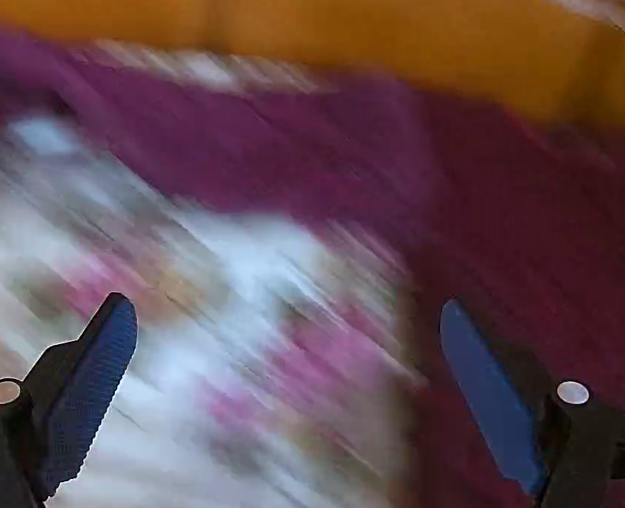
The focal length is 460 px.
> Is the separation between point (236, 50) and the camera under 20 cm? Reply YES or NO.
NO
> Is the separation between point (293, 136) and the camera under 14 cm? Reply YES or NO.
NO
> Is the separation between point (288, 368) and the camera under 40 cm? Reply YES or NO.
YES
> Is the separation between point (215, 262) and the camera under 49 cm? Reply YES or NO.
YES
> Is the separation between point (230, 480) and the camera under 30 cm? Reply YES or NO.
YES
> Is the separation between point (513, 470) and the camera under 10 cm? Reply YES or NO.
YES
